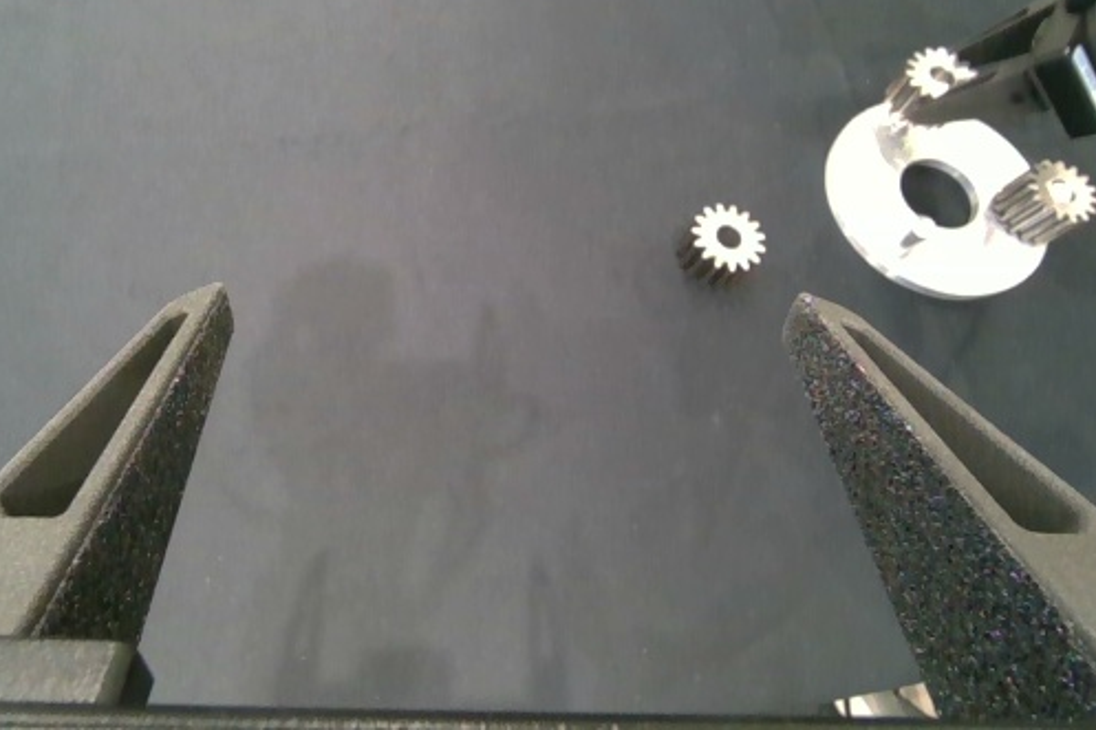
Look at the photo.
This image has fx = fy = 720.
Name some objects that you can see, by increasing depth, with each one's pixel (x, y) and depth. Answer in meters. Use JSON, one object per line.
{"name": "small metal gear", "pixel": [724, 243], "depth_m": 0.409}
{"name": "small metal gear", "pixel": [929, 73], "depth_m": 0.418}
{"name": "silver round metal plate", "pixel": [865, 162], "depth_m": 0.440}

